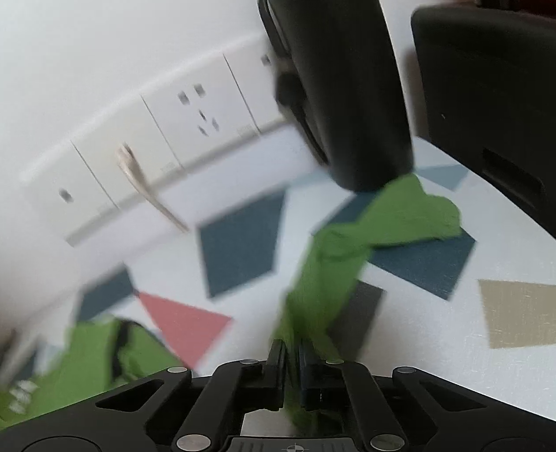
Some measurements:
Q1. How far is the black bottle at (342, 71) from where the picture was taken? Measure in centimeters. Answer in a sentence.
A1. The distance between the lens and the black bottle at (342, 71) is 22.3cm.

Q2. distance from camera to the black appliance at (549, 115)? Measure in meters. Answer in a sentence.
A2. The black appliance at (549, 115) lies at roughly 0.159m from the camera.

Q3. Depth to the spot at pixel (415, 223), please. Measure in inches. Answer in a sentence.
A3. The camera sees the spot at pixel (415, 223) at a depth of 8.9in.

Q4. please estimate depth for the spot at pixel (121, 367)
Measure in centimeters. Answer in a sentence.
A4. The distance from the camera to the spot at pixel (121, 367) is 21.8cm.

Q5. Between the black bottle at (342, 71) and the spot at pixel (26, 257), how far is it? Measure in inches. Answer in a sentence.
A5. The vector from the spot at pixel (26, 257) to the black bottle at (342, 71) has a length of 15.6in.

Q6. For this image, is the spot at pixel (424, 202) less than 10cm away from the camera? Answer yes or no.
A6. no

